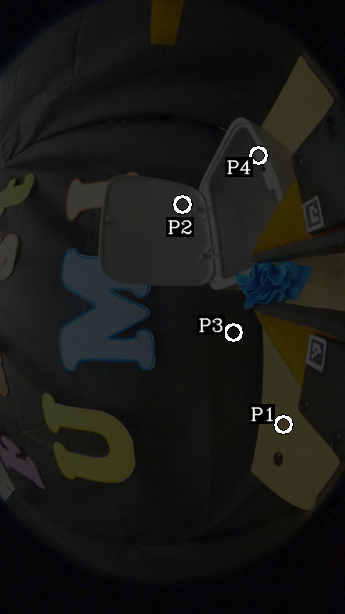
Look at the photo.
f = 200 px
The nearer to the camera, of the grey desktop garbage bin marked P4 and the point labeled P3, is the grey desktop garbage bin marked P4.
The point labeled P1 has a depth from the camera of 44.2 cm.
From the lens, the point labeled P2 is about 35.9 cm away.
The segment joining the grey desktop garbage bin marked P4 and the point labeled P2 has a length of 21.5 cm.
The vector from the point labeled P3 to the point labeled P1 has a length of 39.2 cm.
